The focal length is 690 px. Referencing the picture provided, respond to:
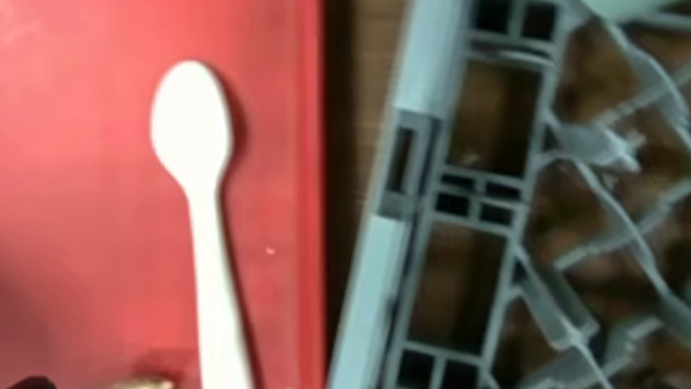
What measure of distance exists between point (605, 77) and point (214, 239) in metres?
0.172

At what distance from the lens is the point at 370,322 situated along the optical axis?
0.631ft

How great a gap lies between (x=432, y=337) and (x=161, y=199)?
12.9 centimetres

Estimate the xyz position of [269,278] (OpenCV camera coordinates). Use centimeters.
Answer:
(-3.2, 3.5, 29.4)

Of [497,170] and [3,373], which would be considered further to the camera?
[3,373]

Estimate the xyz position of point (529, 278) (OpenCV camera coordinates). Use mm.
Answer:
(71, 32, 266)

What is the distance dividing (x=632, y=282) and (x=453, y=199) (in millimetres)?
78

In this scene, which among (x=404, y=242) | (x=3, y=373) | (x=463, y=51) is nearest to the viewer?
(x=404, y=242)

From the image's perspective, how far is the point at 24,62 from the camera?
301 mm

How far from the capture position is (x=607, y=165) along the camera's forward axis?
268 mm

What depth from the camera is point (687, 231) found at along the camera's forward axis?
0.879 ft

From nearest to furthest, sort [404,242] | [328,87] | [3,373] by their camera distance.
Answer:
[404,242]
[328,87]
[3,373]

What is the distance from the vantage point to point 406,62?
0.595 feet

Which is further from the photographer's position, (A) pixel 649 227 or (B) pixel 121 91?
(B) pixel 121 91

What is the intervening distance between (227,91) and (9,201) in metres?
0.113

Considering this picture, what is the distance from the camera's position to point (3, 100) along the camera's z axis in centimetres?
30.4

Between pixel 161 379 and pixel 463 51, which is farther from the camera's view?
pixel 161 379

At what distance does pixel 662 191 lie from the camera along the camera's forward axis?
0.267m

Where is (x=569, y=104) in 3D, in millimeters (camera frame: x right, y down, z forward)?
(88, -36, 269)

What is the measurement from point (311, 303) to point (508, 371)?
0.275 ft

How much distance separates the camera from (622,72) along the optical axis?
0.265 metres

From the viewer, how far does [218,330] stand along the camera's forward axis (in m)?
0.294

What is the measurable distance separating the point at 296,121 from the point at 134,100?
73 millimetres
